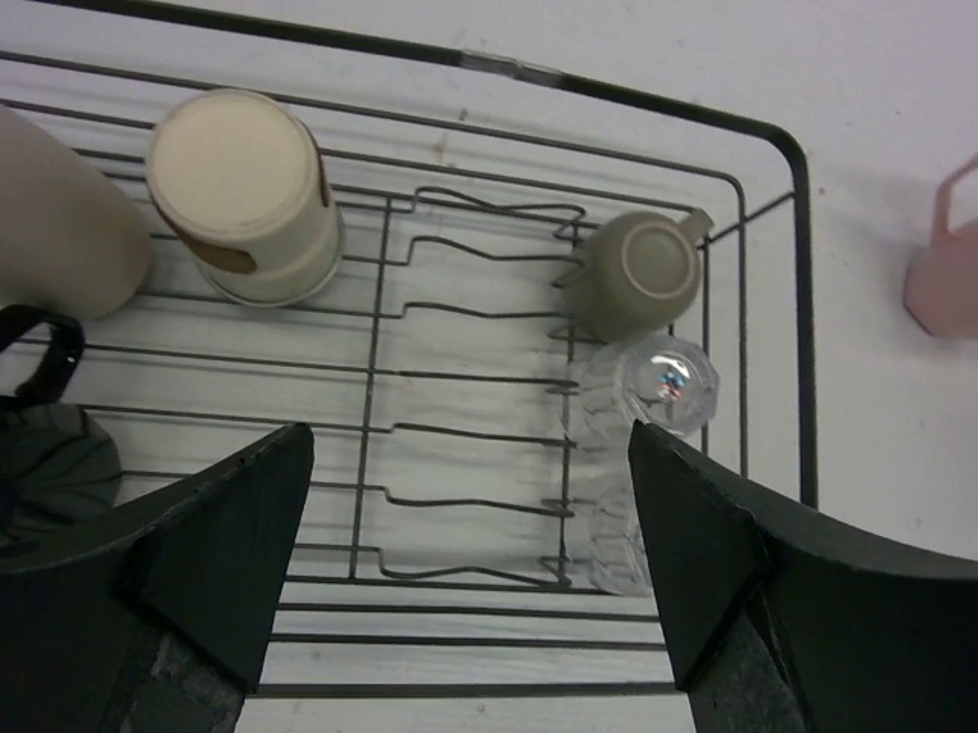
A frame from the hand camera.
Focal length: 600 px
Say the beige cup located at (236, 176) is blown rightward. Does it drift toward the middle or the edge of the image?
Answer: The middle
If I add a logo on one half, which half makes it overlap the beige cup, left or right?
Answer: Left
